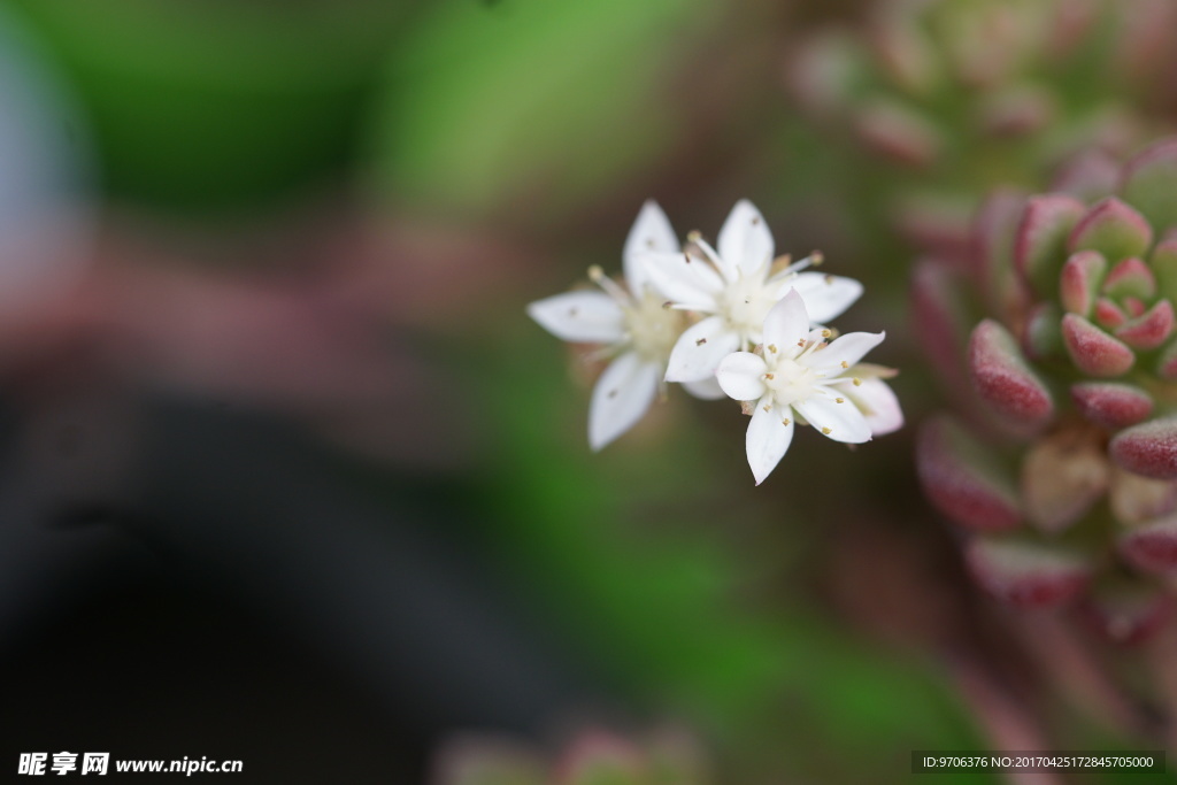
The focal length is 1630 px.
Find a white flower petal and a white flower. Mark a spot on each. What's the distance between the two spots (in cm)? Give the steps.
White flower petal: pixel (621, 398), depth ≈ 10.1 cm
White flower: pixel (624, 331), depth ≈ 10.4 cm
Gap across the image ≈ 0.4 cm
Depth gap = 10.4 − 10.1 = 0.3 cm
Straight-line distance = √(gap across the image² + depth gap²) = √(0.4² + 0.3²) = 0.5 cm
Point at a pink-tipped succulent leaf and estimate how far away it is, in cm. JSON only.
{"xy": [1027, 571], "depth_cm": 10.1}
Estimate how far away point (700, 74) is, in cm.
15.4
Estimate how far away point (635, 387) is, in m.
0.10
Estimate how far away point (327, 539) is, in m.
0.14
